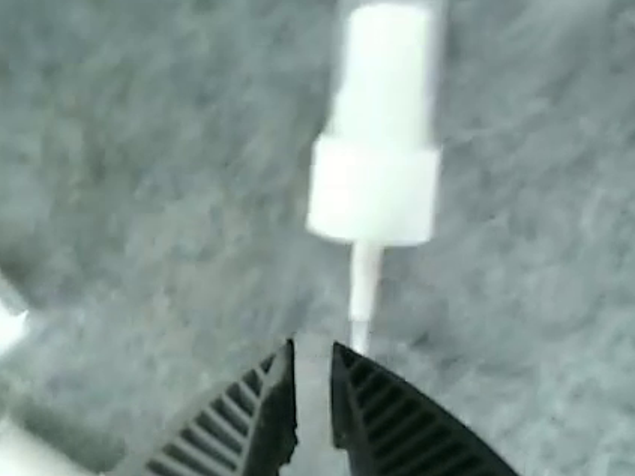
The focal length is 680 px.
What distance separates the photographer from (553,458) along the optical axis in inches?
6.00

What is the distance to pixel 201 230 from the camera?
14.9 centimetres

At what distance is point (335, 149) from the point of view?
124 mm

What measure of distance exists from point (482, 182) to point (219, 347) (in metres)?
0.069

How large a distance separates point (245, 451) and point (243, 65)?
7.9 cm

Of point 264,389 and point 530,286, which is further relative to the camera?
point 530,286

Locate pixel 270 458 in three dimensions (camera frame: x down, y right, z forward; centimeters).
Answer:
(3.6, -0.8, 10.8)

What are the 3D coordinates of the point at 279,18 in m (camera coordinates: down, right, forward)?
(-0.043, -0.007, 0.139)

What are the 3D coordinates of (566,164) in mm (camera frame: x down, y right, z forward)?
(-15, 51, 138)

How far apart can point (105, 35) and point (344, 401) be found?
8.8 cm

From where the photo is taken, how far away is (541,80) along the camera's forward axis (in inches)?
5.32

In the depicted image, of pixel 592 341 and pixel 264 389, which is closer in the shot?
pixel 264 389

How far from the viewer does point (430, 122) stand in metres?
0.139

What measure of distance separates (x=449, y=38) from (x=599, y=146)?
0.123ft

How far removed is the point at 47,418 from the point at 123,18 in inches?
3.64

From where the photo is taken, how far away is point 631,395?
147mm

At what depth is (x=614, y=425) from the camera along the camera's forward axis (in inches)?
5.86

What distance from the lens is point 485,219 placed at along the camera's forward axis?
14.2cm

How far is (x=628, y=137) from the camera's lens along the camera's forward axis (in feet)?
0.444

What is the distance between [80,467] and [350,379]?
8.5cm
